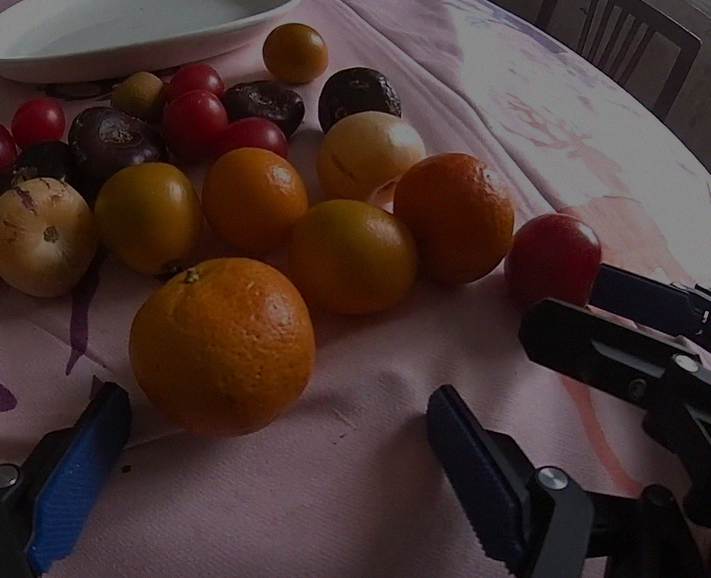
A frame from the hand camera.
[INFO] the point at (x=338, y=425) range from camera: 12 centimeters
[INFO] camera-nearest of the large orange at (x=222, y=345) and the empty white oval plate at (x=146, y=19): the large orange
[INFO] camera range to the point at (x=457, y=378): 13 centimeters
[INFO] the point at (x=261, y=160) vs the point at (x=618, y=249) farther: the point at (x=618, y=249)
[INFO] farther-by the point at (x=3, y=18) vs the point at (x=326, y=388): 8 centimeters
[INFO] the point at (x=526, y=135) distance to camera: 24 centimeters
